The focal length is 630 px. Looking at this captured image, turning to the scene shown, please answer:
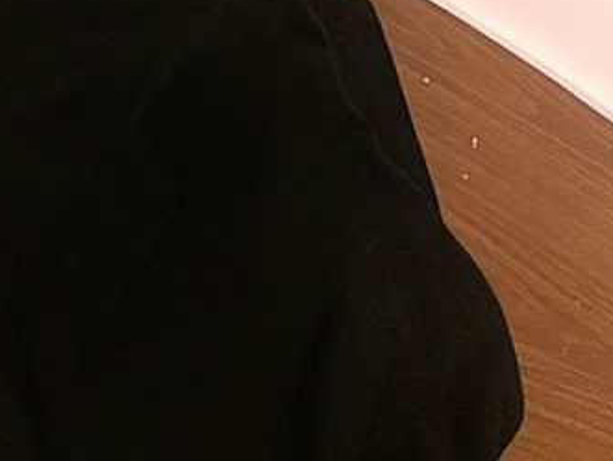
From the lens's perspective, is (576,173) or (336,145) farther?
(576,173)

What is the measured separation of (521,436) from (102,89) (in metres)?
0.314

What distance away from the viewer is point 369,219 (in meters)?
0.363

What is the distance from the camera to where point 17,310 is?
271 mm

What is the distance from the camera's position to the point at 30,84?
0.301 m

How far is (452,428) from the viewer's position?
32.7 cm

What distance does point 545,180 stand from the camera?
1.527ft

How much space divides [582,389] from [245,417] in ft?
0.789

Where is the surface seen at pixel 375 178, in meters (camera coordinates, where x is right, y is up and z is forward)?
(0.040, 0.030, 0.367)

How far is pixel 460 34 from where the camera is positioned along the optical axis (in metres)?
0.505

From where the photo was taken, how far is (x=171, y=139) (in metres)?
0.308

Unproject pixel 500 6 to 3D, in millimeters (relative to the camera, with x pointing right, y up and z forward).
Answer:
(182, 200, 532)

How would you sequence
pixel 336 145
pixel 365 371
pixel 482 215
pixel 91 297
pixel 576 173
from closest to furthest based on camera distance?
pixel 91 297 → pixel 365 371 → pixel 336 145 → pixel 482 215 → pixel 576 173

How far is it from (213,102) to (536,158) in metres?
0.281

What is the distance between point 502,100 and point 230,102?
267 millimetres

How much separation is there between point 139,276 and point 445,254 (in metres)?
0.175

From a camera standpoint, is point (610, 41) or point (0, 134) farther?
point (610, 41)

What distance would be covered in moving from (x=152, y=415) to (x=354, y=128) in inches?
7.56

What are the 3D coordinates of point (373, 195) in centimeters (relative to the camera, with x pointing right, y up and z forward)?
(3.9, 2.0, 36.7)

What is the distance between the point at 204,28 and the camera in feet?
0.923

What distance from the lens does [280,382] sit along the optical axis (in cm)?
31.0

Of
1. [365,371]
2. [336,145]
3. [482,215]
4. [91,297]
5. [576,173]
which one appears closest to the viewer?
[91,297]
